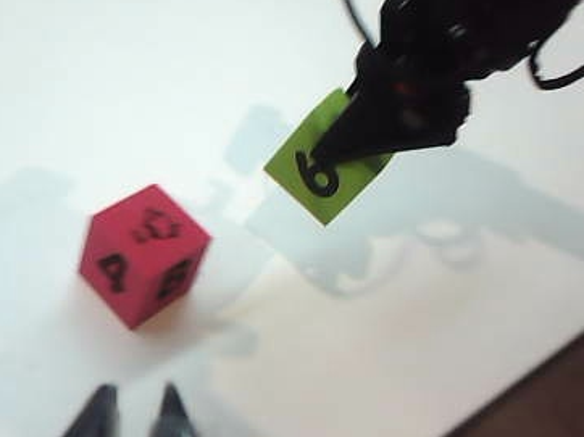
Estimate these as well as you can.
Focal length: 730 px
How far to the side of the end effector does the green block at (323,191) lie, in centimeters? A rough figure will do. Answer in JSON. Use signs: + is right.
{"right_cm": 7}

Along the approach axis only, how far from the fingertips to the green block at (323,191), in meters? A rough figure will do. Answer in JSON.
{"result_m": 0.29}

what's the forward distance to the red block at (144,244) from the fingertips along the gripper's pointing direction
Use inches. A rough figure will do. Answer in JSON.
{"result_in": 10}

